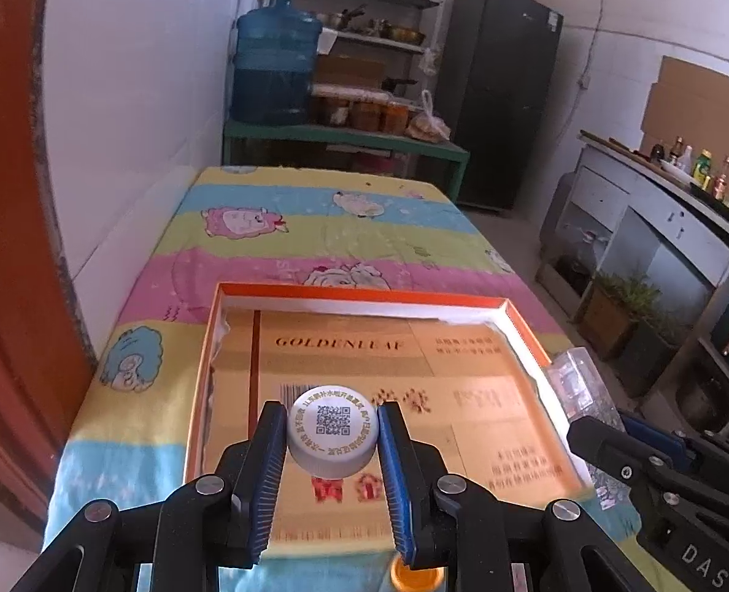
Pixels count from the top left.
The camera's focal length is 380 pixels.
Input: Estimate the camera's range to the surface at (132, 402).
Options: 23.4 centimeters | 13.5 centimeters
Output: 23.4 centimeters
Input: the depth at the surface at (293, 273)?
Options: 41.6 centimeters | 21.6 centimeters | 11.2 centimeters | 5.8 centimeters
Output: 41.6 centimeters
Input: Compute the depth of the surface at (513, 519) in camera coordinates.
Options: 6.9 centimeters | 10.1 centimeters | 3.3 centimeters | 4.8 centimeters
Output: 6.9 centimeters
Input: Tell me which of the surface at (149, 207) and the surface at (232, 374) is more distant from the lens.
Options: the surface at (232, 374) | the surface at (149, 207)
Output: the surface at (149, 207)
